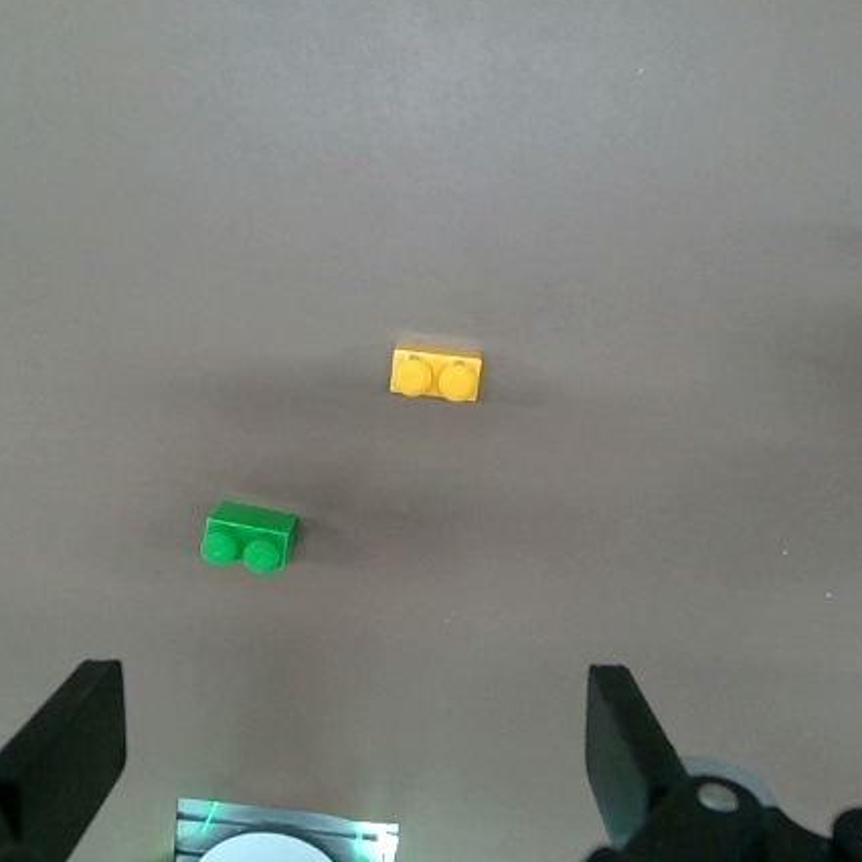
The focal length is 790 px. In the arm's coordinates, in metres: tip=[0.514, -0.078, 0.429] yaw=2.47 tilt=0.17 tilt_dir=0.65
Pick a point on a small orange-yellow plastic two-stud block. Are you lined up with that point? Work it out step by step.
Small orange-yellow plastic two-stud block: at (427, 371)
Spot straight below the gripper: (419, 323)
Error right in the picture ≈ 0.008 m
Error up in the picture ≈ -0.027 m
Picture right, in the arm's axes = (cos(yaw), sin(yaw)) = (cos(2.47), sin(2.47)) = (-0.783, 0.622)
Picture up, in the arm's axes = (-sin(yaw), cos(yaw)) = (-0.622, -0.783)
Move = error right * picture right + error up * picture up = 0.008 * (-0.783, 0.622) + (-0.027) * (-0.622, -0.783) = (0.011, 0.026) m
Target = tip + move = (0.514, -0.078) + (0.011, 0.026) = (0.525, -0.052) m
Length of the move = sqrt(0.011^2 + 0.026^2) = 0.028 m
Lined up (within 0.02 m)? 0.028 >= 0.02, so no
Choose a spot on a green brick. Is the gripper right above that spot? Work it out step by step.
Green brick: at (243, 533)
Spot straight below the gripper: (419, 323)
Error right in the picture ≈ -0.134 m
Error up in the picture ≈ -0.153 m
Picture right, in the arm's axes = (cos(yaw), sin(yaw)) = (cos(2.47), sin(2.47)) = (-0.783, 0.622)
Picture up, in the arm's axes = (-sin(yaw), cos(yaw)) = (-0.622, -0.783)
Move = error right * picture right + error up * picture up = -0.134 * (-0.783, 0.622) + (-0.153) * (-0.622, -0.783) = (0.200, 0.036) m
Target = tip + move = (0.514, -0.078) + (0.200, 0.036) = (0.714, -0.042) m
Length of the move = sqrt(0.200^2 + 0.036^2) = 0.203 m
Lined up (within 0.02 m)? 0.203 >= 0.02, so no
